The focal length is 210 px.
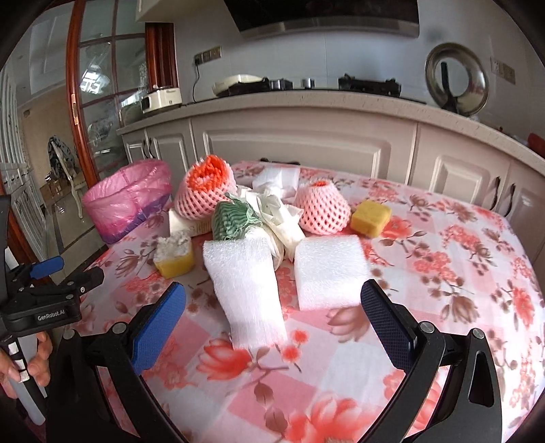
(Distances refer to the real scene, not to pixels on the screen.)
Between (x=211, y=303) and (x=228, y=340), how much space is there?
5.2cm

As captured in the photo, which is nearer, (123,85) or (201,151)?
(201,151)

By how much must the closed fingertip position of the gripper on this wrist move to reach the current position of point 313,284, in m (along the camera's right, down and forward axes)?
(0.034, 0.016, 0.053)

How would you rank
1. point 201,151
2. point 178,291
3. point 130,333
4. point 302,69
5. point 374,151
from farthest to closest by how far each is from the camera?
point 302,69 → point 201,151 → point 374,151 → point 178,291 → point 130,333

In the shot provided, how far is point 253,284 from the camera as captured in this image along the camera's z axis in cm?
16.1

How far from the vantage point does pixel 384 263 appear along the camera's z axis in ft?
0.802

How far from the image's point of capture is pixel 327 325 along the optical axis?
18.7cm

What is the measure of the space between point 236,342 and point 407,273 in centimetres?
21.8

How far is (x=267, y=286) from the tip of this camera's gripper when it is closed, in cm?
3.7

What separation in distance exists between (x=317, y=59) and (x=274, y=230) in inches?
41.32

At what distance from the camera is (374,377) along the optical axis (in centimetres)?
13.4

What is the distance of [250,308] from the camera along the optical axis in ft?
0.543

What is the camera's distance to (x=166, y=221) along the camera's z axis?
0.372m

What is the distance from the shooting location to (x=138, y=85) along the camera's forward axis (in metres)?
1.092

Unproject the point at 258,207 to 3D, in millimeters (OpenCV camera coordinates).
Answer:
(-17, -19, 219)

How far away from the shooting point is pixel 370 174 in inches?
19.44

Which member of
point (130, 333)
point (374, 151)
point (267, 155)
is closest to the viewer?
point (130, 333)

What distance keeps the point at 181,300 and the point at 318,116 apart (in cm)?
51.1

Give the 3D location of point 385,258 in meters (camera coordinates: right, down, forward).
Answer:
(0.149, 0.044, 0.252)

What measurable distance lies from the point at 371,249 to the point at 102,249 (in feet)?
5.952

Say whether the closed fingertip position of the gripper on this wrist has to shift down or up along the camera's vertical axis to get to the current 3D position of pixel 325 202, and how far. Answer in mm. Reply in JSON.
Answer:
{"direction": "up", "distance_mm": 67}

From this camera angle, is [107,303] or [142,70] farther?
[142,70]

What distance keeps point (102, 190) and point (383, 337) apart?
0.659 meters

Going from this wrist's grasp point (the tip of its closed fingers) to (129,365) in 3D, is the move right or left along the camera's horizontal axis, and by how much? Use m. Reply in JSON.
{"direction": "left", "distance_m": 0.049}

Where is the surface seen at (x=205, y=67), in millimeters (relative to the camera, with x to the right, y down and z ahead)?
(-470, -1085, 1091)

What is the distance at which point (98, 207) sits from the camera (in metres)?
0.318

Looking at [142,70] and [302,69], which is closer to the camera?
[302,69]
